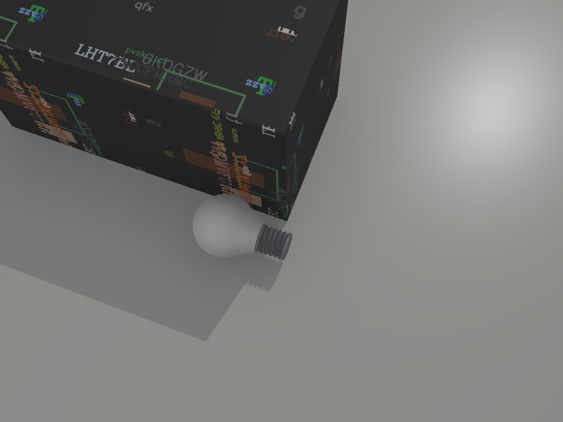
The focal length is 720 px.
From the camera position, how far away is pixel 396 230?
302 mm

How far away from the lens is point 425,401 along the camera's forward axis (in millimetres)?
275

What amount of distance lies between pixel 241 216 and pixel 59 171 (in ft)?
0.30

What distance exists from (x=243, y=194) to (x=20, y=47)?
101mm

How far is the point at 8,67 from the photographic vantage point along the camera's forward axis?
0.867 feet

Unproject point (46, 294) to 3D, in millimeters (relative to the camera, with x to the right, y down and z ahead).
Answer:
(-96, 34, 293)

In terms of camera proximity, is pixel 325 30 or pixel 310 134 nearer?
pixel 325 30

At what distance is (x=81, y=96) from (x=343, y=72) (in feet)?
0.41

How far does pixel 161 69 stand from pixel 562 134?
0.598 feet

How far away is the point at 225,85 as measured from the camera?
23.9 centimetres

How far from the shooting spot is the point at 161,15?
250 mm

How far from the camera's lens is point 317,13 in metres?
0.25

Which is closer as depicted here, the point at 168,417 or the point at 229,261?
the point at 168,417

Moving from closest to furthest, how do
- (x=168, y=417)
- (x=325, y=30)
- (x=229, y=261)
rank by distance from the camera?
1. (x=325, y=30)
2. (x=168, y=417)
3. (x=229, y=261)

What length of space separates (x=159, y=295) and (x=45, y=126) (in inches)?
3.48

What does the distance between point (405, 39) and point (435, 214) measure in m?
0.09

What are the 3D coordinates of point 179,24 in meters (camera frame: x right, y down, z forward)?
(-0.035, -0.065, 0.249)

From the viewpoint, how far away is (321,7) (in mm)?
251

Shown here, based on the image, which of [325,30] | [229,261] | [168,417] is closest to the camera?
[325,30]

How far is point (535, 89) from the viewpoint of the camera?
1.072 ft

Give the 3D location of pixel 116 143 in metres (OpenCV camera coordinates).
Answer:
(-0.068, -0.028, 0.294)

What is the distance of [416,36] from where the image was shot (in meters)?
0.34

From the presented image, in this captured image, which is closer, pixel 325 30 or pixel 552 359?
pixel 325 30
